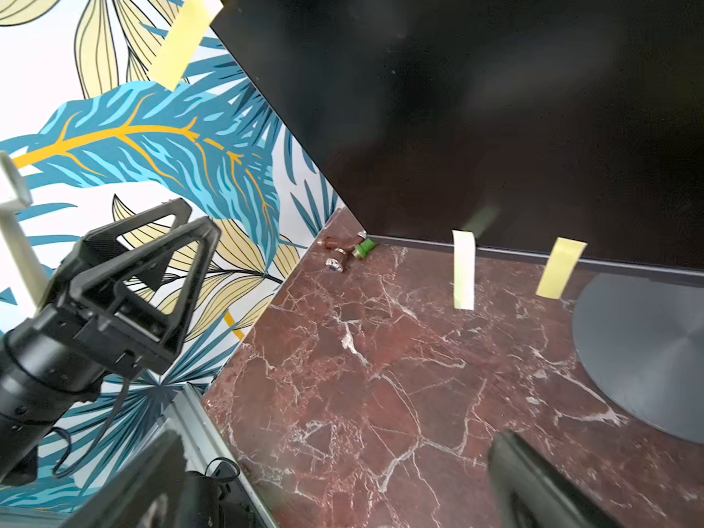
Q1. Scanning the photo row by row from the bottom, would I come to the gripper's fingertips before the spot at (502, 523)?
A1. no

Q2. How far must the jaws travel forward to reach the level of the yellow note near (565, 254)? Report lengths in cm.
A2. 19.0cm

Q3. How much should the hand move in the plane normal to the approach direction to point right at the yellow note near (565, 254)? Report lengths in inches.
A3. right 7.6in / down 1.4in

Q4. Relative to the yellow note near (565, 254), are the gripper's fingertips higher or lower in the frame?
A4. lower

